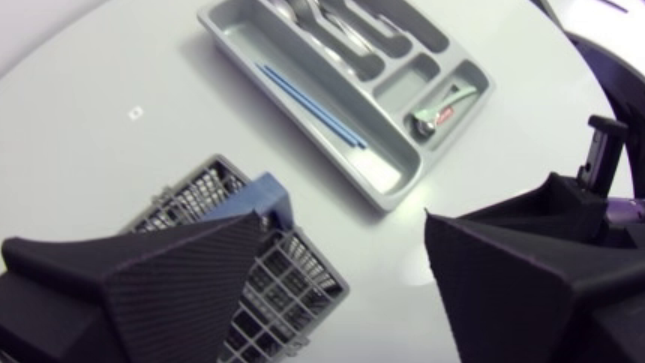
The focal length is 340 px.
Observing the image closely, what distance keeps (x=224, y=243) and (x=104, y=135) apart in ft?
1.271

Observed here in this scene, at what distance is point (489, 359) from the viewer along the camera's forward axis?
2.70 inches

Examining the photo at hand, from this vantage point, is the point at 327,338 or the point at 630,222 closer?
the point at 630,222

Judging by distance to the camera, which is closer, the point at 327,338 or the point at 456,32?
the point at 327,338

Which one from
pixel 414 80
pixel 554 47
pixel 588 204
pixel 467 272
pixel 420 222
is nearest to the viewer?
pixel 467 272

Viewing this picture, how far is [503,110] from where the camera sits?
0.479 m

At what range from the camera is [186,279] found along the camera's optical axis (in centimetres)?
7.0

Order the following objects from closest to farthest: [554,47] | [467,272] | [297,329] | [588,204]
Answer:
[467,272] → [588,204] → [297,329] → [554,47]

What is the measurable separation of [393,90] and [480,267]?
40.1cm

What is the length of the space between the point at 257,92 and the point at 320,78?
0.277ft

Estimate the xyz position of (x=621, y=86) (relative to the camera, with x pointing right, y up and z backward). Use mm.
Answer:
(1309, 364, -1017)

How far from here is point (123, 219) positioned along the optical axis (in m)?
0.341

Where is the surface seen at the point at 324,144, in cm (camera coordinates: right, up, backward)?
(0.2, 3.9, -36.2)

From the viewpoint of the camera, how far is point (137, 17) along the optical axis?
445 millimetres

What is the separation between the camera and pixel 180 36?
0.442m

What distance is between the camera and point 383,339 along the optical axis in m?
0.338

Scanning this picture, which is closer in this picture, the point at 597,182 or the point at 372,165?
the point at 597,182

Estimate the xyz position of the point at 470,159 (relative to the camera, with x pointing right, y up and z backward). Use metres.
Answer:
(0.202, 0.026, -0.435)

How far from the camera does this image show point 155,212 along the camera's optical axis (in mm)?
237

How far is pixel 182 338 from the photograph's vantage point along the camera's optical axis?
68 millimetres

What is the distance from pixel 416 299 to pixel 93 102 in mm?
480

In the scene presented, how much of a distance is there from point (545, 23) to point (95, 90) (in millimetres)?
907

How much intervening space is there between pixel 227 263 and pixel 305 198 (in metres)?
0.293
